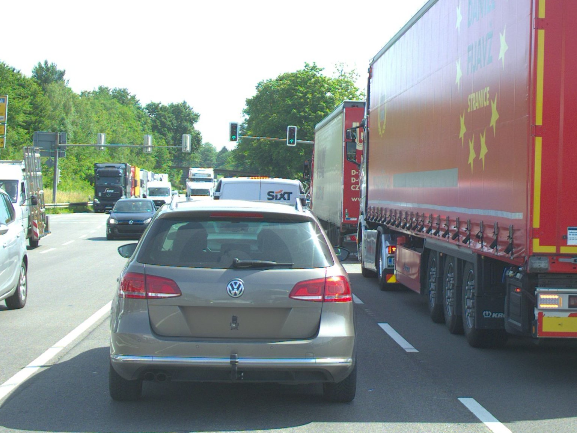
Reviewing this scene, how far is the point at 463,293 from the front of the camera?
14.3 m

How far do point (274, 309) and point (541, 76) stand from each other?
3.15 m

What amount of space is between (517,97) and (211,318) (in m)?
3.97

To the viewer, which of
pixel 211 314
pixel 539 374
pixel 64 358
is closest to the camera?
pixel 211 314

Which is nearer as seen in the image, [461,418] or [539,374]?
[461,418]

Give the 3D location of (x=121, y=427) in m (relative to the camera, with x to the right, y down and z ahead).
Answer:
(-1.08, 1.35, 8.31)

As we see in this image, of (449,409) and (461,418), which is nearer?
(461,418)

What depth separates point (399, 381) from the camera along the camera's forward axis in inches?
418

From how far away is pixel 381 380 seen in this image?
35.0 feet

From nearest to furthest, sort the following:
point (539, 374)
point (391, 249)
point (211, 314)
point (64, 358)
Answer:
point (211, 314) < point (539, 374) < point (64, 358) < point (391, 249)

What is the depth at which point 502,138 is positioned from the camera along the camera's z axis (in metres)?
11.7

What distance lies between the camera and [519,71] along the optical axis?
435 inches

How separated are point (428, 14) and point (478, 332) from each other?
548 cm

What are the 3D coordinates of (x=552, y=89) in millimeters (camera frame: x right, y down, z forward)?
(2056, -981, 10026)

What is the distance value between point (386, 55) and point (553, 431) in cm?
1482

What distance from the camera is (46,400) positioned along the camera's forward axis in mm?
9422

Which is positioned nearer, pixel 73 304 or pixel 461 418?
pixel 461 418

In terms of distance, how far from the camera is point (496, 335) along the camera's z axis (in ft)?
42.1

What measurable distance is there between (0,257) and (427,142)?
5844 millimetres

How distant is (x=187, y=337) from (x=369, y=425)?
136 centimetres

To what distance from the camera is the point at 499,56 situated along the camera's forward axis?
11928 mm

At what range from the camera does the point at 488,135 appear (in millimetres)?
12434

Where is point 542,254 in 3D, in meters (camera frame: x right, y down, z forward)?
(2.00, 0.30, 10.14)
